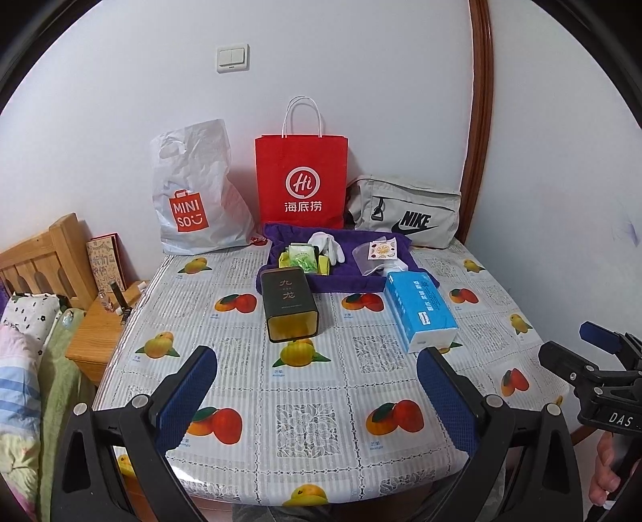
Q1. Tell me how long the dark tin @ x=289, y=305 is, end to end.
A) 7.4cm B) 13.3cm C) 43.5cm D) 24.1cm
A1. B

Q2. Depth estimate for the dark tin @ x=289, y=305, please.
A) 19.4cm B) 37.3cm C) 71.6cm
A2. B

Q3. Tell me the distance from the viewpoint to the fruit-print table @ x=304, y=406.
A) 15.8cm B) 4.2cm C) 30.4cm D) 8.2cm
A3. C

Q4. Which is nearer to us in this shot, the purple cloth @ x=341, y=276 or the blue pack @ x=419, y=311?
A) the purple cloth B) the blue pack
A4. B

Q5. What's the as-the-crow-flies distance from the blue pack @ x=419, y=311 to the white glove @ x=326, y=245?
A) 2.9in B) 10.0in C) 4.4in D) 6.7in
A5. B

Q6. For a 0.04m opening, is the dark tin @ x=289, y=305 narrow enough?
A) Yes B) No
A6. B

